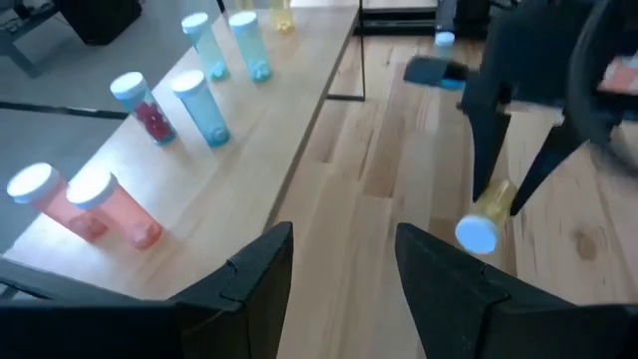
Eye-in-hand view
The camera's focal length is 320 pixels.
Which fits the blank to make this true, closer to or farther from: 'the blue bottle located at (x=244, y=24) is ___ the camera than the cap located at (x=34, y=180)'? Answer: farther from
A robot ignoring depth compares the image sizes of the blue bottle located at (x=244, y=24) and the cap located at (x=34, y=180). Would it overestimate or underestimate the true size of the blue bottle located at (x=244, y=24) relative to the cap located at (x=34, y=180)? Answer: underestimate
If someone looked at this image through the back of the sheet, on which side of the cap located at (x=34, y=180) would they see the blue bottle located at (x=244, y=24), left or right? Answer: left
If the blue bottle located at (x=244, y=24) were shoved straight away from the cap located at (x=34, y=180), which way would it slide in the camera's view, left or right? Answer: right
